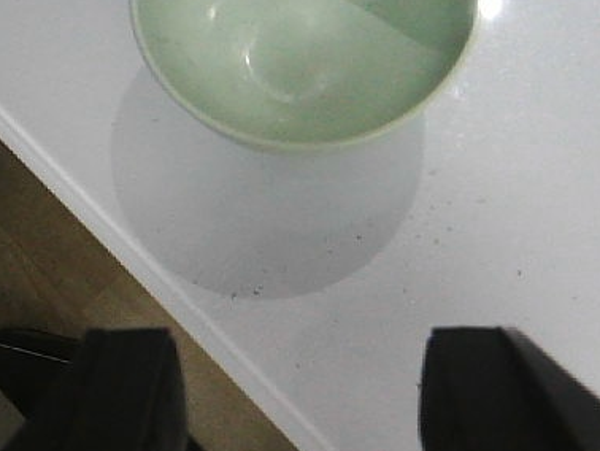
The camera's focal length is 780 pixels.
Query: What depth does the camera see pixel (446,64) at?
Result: 11.5 inches
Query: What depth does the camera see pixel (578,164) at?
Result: 13.3 inches
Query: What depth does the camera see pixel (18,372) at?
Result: 40.5 inches
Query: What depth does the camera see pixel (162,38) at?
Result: 11.7 inches
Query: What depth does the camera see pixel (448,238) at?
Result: 13.0 inches
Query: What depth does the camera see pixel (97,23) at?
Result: 14.1 inches
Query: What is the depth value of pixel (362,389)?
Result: 12.4 inches
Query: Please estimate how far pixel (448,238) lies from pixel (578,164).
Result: 2.6 inches
